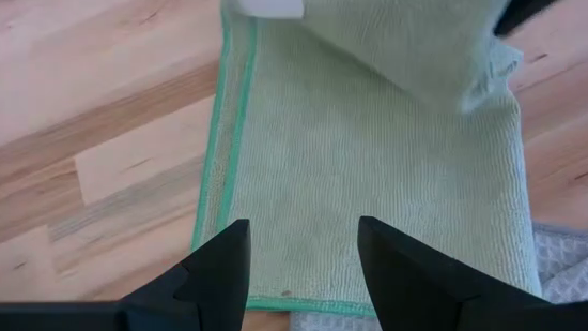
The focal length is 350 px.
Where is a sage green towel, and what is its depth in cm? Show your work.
Position in the image: (374, 180)
Endpoints: (203, 169), (525, 169)
Size in the image = 525 − 203 = 322 px
Physical size ≈ 20.9 cm
Distance from the camera = focal length × physical size / size in the image = 350 × 20.9 / 322 = 22.7 cm
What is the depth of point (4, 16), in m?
0.326
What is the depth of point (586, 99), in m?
0.232
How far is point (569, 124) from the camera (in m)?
0.227
